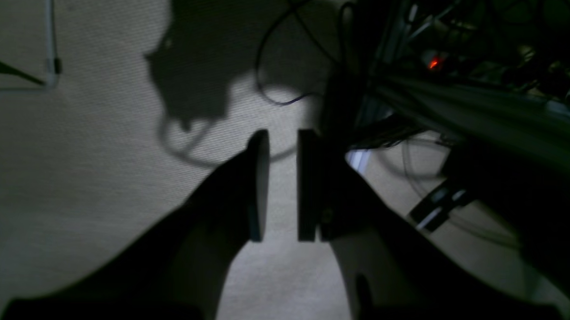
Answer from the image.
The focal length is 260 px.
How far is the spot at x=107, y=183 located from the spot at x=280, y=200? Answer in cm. ~48.2 cm
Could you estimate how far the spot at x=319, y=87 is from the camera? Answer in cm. Its depth is about 66.1 cm.
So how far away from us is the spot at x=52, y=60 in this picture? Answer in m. Roughly 0.601 m from the viewpoint.
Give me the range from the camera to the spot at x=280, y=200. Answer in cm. It's roughly 78.1 cm from the lens.
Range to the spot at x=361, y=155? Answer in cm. Looks like 74.1 cm.
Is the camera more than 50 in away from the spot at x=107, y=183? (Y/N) N
